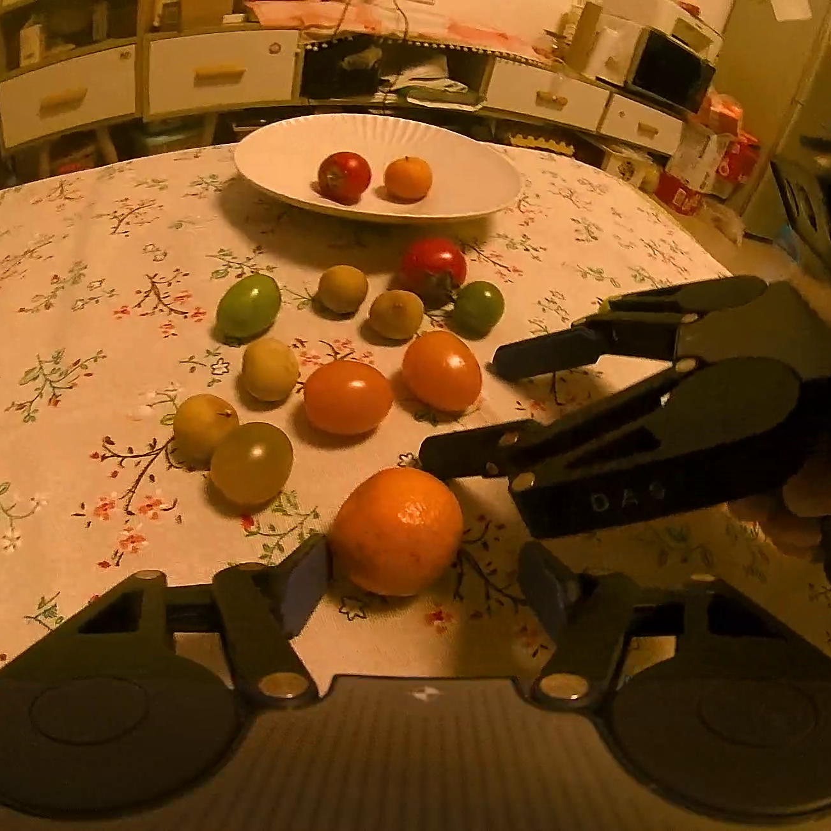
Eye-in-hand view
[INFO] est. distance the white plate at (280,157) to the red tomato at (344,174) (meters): 0.065
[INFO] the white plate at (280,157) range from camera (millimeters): 306
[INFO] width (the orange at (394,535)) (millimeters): 43
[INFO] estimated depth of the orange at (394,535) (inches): 5.5
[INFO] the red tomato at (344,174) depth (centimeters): 29.0
